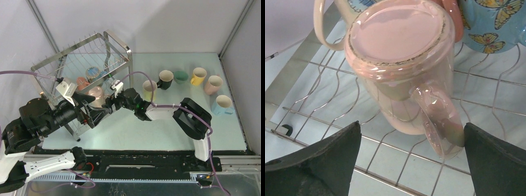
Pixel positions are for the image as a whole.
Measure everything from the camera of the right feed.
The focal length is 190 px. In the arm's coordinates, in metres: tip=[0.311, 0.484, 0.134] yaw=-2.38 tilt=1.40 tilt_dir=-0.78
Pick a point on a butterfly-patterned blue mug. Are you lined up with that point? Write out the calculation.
Butterfly-patterned blue mug: at (506, 21)
Going straight down, the gripper lands at: (428, 158)
Error right in the image: about 0.101 m
Error up in the image: about 0.118 m
Image right, in the arm's axes = (cos(yaw), sin(yaw)) = (cos(-2.38), sin(-2.38)) = (-0.724, -0.690)
Image up, in the arm's axes = (-sin(yaw), cos(yaw)) = (0.690, -0.724)
Move = error right * image right + error up * image up = 0.101 * (-0.724, -0.690) + 0.118 * (0.690, -0.724) = (0.008, -0.155) m
Target = tip + move = (0.311, 0.484) + (0.008, -0.155) = (0.319, 0.329) m
Length of the move = sqrt(0.008^2 + (-0.155)^2) = 0.155 m
Lined up (within 0.02 m)? 0.155 >= 0.02, so no
